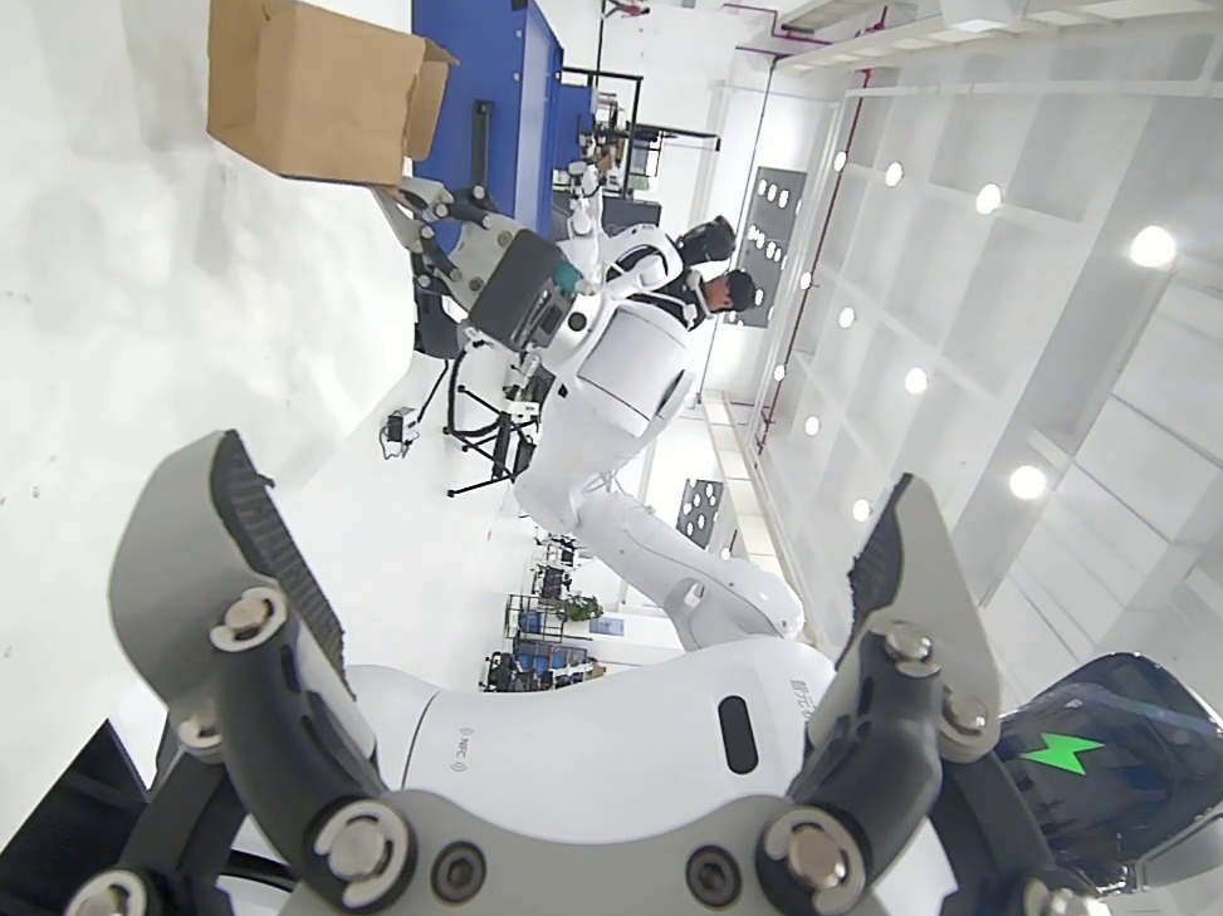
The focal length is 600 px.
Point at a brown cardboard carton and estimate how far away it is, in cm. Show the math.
Position in the image: (316, 93)
Edge pixels: (287, 176), (337, 14)
Size in the image = √((337 - 287)² + (176 - 14)²) = 170 px
Physical size ≈ 8.7 cm
Distance from the camera = focal length × physical size / size in the image = 600 × 8.7 / 170 = 30.7 cm
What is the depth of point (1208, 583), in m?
3.461
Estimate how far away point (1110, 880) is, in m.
0.435
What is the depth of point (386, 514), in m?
3.295
